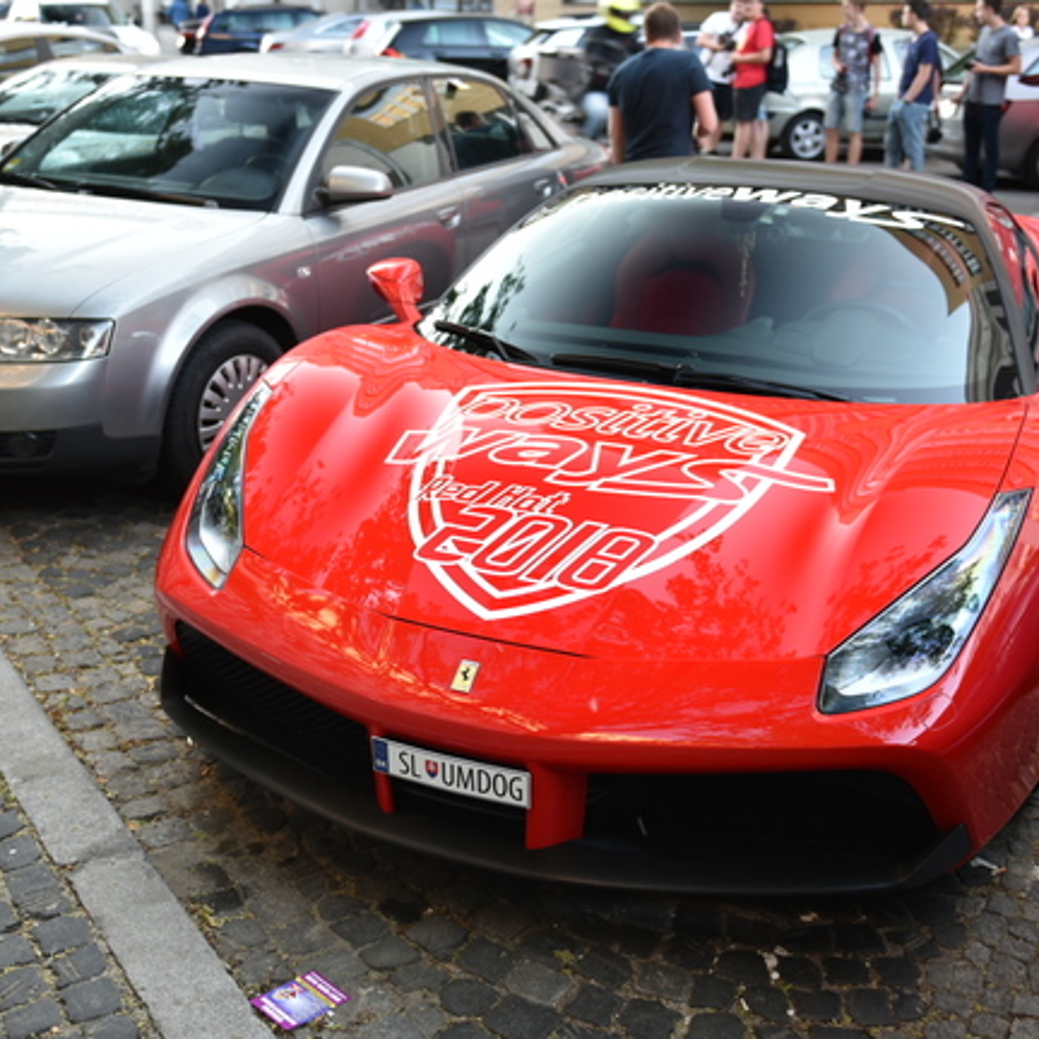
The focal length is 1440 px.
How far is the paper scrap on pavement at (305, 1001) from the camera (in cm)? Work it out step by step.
Endpoints: (250, 1004), (348, 996)
Real size ≈ 18.7 cm
Size in the image = √((348 − 250)² + (1004 − 996)²) = 98 px
Depth = focal length × real size ÷ size in the image = 1440 × 18.7 ÷ 98 = 274.8 cm
